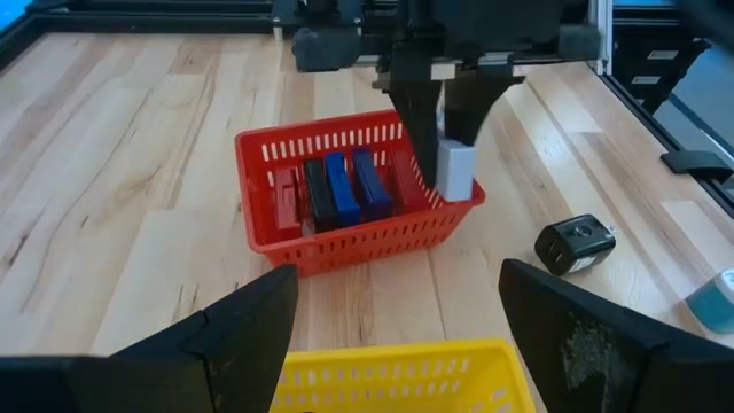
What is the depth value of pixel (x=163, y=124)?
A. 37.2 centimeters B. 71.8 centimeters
A. 37.2 centimeters
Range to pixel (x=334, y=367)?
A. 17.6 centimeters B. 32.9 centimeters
A. 17.6 centimeters
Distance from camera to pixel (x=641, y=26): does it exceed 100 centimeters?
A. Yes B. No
B. No
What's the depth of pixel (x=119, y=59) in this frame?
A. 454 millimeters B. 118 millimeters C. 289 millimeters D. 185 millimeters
A. 454 millimeters
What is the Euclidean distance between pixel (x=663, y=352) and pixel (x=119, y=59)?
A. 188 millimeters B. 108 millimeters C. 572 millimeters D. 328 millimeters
C. 572 millimeters
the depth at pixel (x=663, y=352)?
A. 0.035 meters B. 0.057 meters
B. 0.057 meters
